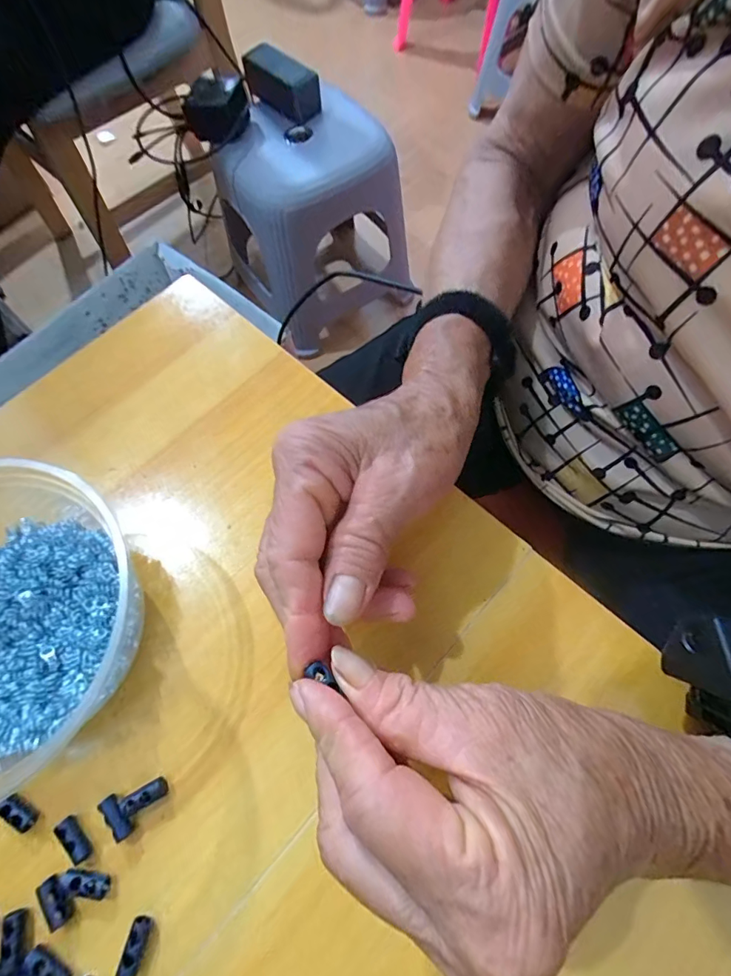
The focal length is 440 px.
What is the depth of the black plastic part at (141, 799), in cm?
19.4
